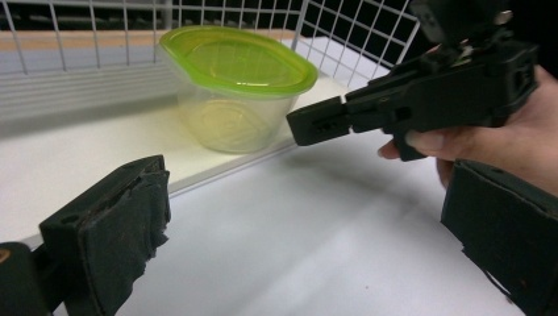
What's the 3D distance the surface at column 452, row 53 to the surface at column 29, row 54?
316 mm
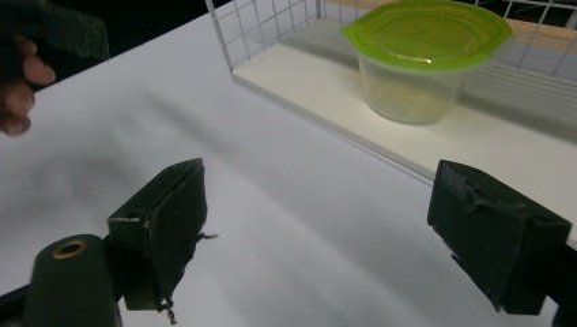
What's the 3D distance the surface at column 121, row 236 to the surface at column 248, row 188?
175 mm
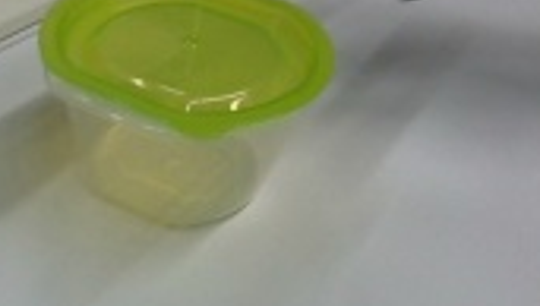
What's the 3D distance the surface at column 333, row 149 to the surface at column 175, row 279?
105 mm
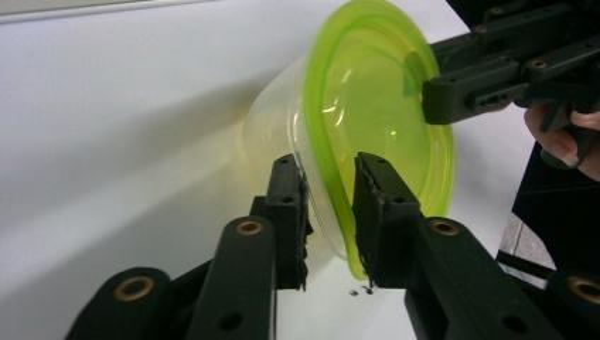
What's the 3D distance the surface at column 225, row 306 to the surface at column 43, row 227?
101 mm
